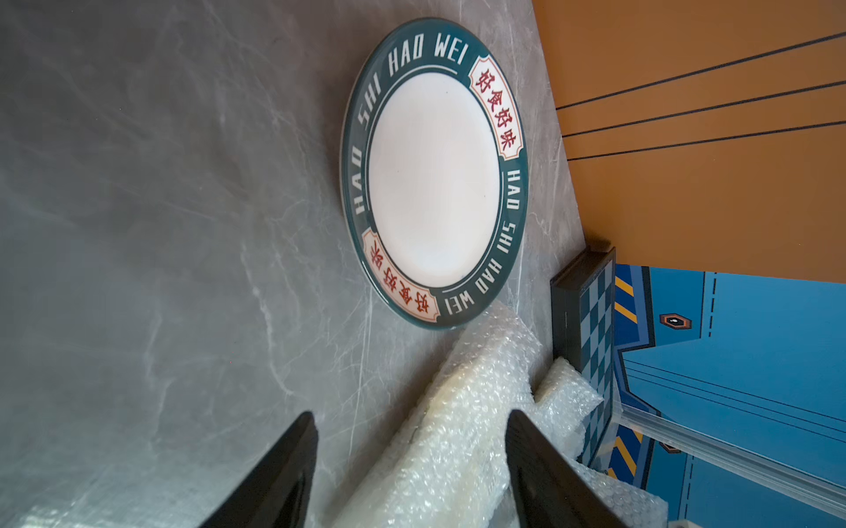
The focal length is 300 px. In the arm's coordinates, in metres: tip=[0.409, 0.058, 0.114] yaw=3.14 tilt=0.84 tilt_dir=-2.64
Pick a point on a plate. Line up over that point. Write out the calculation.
Plate: at (433, 141)
Spot straight below the gripper: (292, 343)
Offset right in the picture ≈ 0.107 m
Offset up in the picture ≈ 0.119 m
Picture right, in the arm's axes = (cos(yaw), sin(yaw)) = (cos(3.14), sin(3.14)) = (-1.000, 0.002)
Picture up, in the arm's axes = (-sin(yaw), cos(yaw)) = (-0.002, -1.000)
Move = offset right × picture right + offset up × picture up = 0.107 × (-1.000, 0.002) + 0.119 × (-0.002, -1.000) = (-0.107, -0.119) m
Goal = tip + move = (0.409, 0.058) + (-0.107, -0.119) = (0.302, -0.061) m
Distance to move = √((-0.107)² + (-0.119)²) = 0.160 m
Already lined up (within 0.02 m)? 0.160 ≥ 0.02, so no
